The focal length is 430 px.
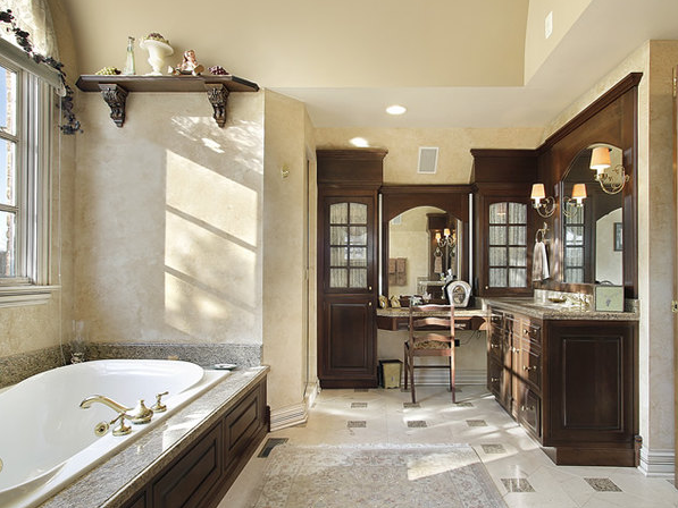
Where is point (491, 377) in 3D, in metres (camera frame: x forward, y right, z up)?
(3.94, 1.45, -1.17)

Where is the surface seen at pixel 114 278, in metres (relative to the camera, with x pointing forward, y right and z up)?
(3.23, -1.61, -0.18)

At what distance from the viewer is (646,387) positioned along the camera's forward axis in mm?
2368

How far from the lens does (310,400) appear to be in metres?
3.78

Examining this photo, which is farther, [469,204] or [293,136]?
[469,204]

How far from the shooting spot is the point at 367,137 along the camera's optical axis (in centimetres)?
425

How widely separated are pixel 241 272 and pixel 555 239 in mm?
2687

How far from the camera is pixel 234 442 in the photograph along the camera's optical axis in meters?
2.39

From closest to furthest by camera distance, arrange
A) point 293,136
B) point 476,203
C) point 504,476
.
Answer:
point 504,476
point 293,136
point 476,203

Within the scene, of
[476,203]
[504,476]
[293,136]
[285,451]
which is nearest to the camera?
[504,476]

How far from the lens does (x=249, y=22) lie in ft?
10.2

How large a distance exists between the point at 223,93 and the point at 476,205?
2.67m

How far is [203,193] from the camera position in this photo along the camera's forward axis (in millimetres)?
3206

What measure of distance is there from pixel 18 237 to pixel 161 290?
875 mm

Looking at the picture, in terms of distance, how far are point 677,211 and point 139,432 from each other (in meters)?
2.84

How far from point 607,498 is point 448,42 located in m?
3.01

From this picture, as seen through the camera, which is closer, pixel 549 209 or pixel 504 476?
pixel 504 476

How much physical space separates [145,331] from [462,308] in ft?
9.59

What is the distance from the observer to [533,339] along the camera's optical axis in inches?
111

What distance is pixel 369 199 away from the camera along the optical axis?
4393 mm

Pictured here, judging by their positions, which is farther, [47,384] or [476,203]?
[476,203]

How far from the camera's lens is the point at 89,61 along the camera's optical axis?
10.7 feet

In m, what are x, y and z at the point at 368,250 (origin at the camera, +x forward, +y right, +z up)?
(4.37, 0.31, 0.04)
